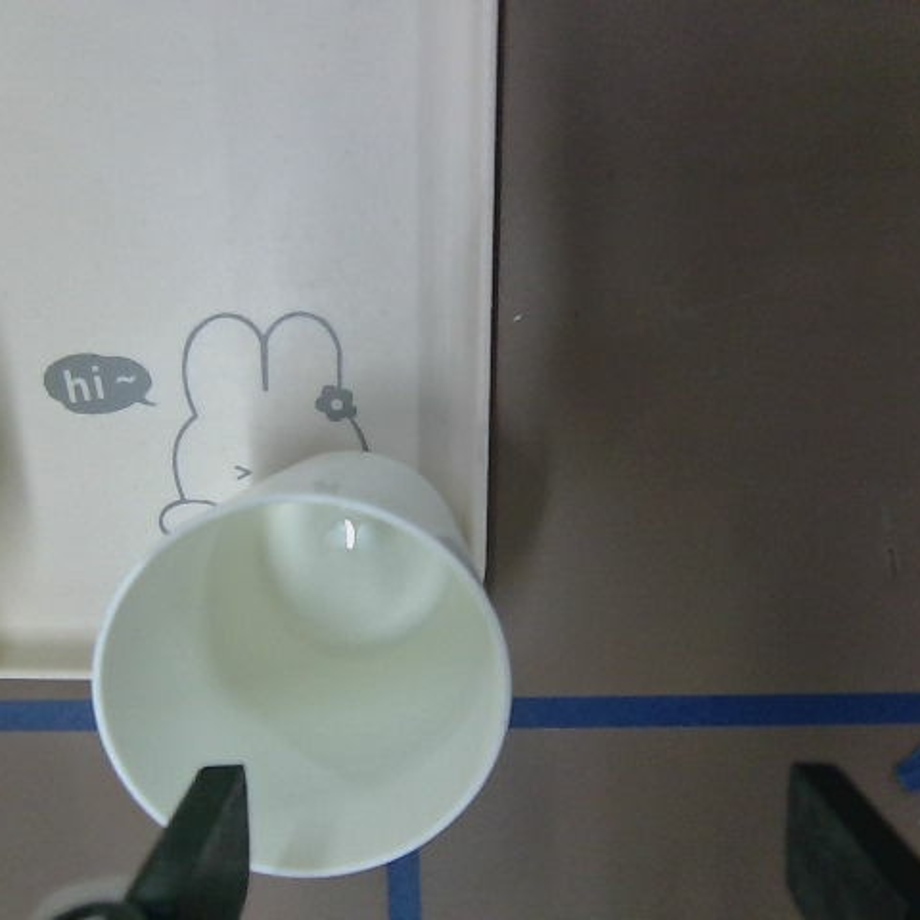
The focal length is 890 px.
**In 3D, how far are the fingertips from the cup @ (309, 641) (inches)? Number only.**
4

